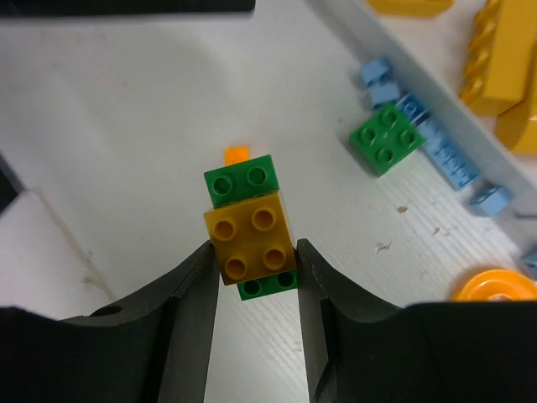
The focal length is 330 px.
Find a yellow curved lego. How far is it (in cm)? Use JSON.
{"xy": [500, 45], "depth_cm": 17.0}
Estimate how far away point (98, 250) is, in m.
0.25
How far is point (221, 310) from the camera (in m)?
0.23
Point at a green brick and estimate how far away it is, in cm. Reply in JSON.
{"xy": [254, 289], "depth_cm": 14.1}
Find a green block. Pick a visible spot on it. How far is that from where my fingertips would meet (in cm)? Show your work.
Where the fingertips would meet: pixel (258, 246), depth ≈ 14.9 cm
Green block: pixel (387, 138), depth ≈ 19.5 cm
Forward = object depth - fingertip depth = 19.5 - 14.9 = 4.6 cm
Right of the fingertips ≈ 7.4 cm
Down from the fingertips ≈ -5.8 cm
Distance = √(forward² + right² + down²) = √(4.6² + 7.4² + (-5.8)²) = 10.5 cm
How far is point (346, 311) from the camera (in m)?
0.07
